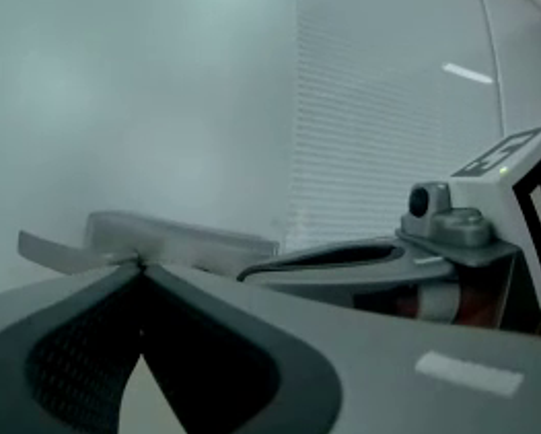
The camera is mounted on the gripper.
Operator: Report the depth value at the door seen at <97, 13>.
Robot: 544mm
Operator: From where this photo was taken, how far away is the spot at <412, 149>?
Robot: 1045mm
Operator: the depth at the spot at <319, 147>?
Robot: 863mm
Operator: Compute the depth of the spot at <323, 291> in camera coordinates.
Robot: 161mm
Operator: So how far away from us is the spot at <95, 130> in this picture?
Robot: 592mm
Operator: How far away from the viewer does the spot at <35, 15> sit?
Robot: 469mm
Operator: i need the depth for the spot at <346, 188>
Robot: 925mm
